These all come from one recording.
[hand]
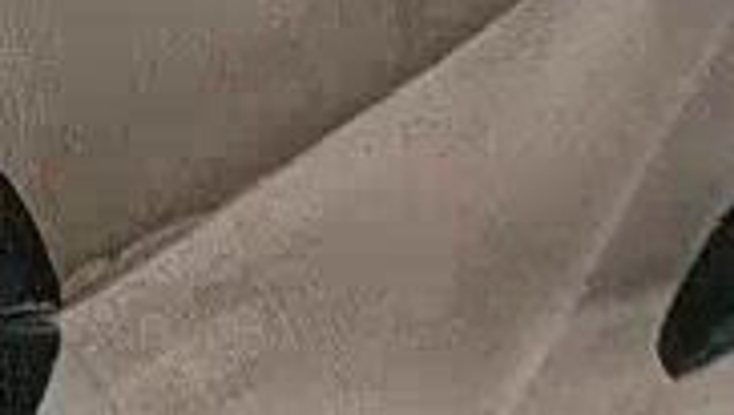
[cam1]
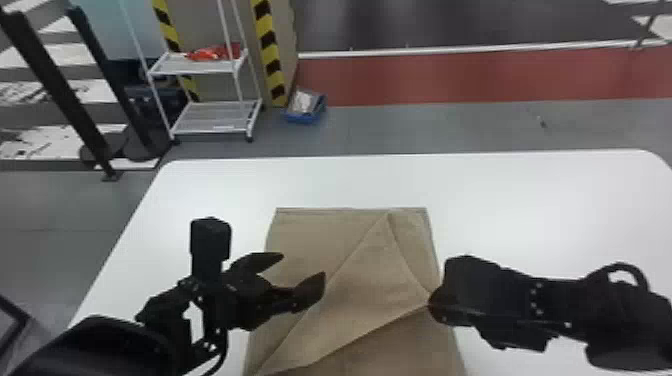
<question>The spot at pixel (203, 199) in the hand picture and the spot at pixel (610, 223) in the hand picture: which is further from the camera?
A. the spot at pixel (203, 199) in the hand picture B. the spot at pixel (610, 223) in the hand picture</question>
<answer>B</answer>
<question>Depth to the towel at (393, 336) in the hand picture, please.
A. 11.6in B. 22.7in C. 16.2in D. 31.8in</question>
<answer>A</answer>
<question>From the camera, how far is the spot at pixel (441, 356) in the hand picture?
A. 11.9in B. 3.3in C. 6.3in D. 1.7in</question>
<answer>A</answer>
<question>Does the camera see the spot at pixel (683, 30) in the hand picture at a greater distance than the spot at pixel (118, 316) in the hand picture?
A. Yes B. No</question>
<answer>A</answer>
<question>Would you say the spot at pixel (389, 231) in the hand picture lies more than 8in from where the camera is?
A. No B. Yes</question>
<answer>B</answer>
